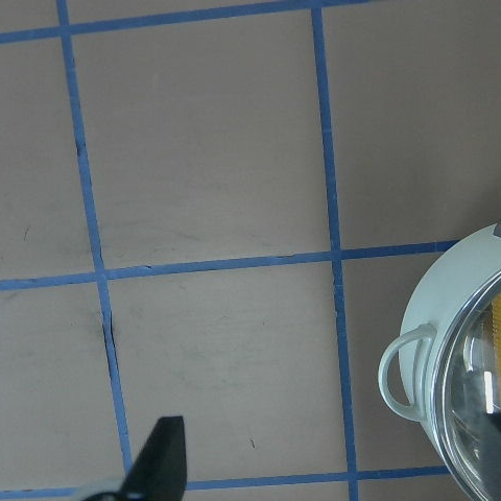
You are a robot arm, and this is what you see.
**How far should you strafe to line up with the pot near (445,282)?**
Right by 4.5 in

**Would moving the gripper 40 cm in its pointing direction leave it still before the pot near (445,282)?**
No

